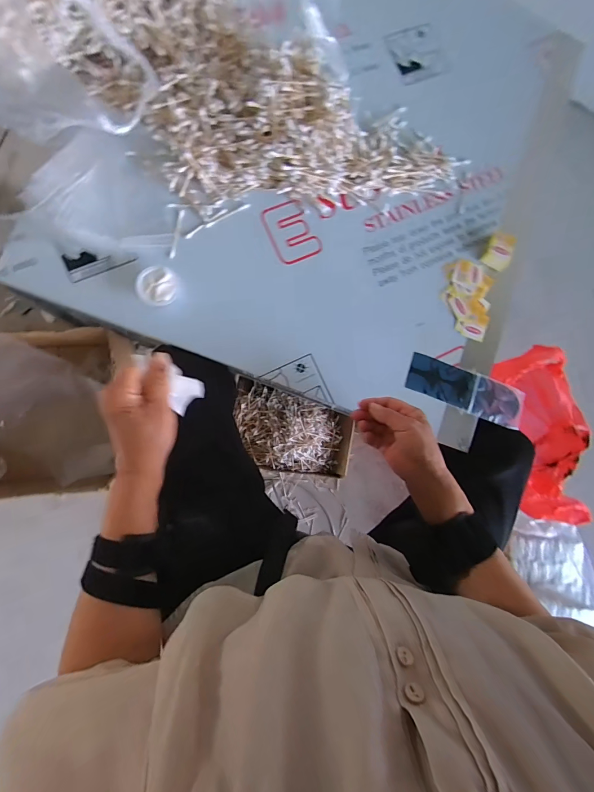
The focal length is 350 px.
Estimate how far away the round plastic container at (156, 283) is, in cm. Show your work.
Edges: (135, 286), (178, 286)
Physical size ≈ 6.0 cm
Size in the image = 178 - 135 = 43 px
Distance from the camera = focal length * physical size / size in the image = 350 * 6.0 / 43 = 48.8 cm
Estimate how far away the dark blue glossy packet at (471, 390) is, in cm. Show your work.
Edges: (408, 371), (521, 410)
Physical size ≈ 19.0 cm
Size in the image = sqrt((521 - 408)^2 + (410 - 371)^2) = 120 px
Distance from the camera = focal length * physical size / size in the image = 350 * 19.0 / 120 = 55.4 cm
